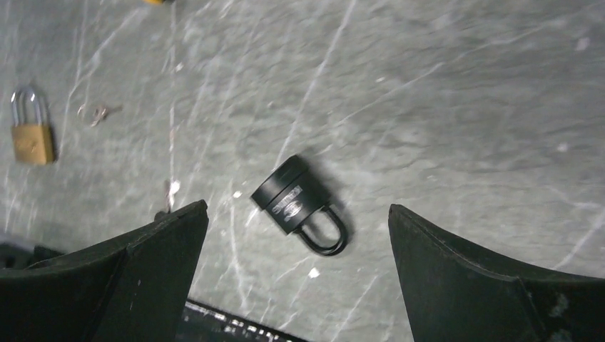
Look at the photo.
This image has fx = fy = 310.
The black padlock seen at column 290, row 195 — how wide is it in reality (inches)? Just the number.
2.1
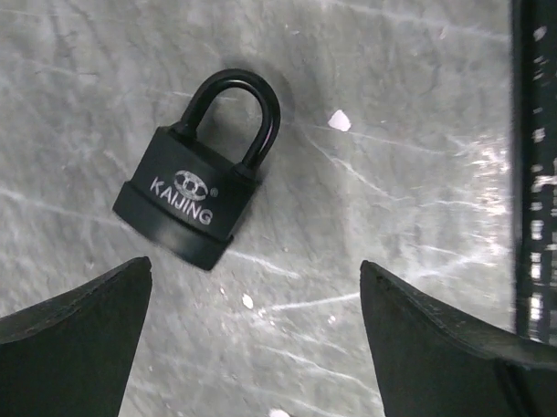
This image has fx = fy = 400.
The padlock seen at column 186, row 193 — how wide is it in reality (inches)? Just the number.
2.0
